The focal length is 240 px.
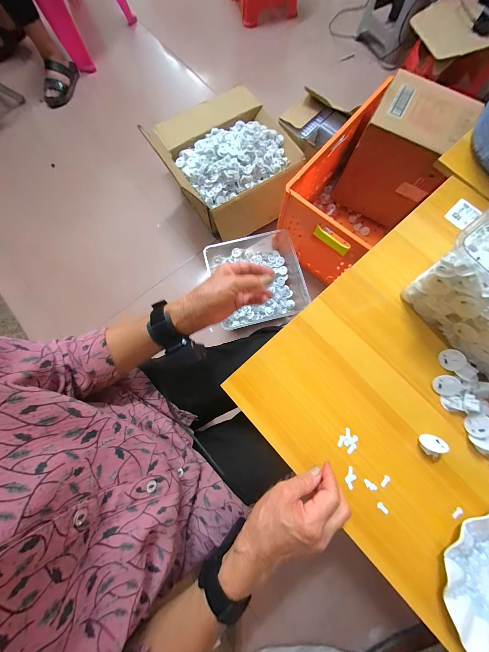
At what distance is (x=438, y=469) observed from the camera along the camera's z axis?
343 mm

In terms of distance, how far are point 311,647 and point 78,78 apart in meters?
2.533

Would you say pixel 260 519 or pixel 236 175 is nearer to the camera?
pixel 260 519

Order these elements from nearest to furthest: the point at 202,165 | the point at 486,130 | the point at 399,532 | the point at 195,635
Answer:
the point at 195,635
the point at 399,532
the point at 486,130
the point at 202,165

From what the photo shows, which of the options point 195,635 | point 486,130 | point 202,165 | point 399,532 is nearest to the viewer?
point 195,635

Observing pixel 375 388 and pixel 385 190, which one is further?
pixel 385 190

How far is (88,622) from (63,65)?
1.922m

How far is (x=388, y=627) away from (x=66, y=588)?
1.058m

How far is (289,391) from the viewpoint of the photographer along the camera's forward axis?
372 millimetres

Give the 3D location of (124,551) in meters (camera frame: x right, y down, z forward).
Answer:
(-0.124, 0.233, 0.245)

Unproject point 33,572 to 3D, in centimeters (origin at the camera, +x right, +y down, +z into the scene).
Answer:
(-15.1, 17.7, 17.0)

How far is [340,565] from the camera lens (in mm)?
767

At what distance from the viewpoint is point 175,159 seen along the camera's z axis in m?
0.874

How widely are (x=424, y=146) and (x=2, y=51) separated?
2272 millimetres

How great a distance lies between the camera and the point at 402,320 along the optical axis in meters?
0.399

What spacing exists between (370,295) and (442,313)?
10.1 cm

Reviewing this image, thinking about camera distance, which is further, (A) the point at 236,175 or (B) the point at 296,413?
(A) the point at 236,175

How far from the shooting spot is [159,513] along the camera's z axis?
28.1 centimetres

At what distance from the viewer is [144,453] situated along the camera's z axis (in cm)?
29.5

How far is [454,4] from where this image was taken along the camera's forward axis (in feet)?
2.861

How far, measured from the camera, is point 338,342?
0.389 metres

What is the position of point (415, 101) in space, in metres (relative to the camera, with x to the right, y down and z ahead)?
(0.493, -0.650, 0.682)

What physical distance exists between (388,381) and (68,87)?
1912 millimetres
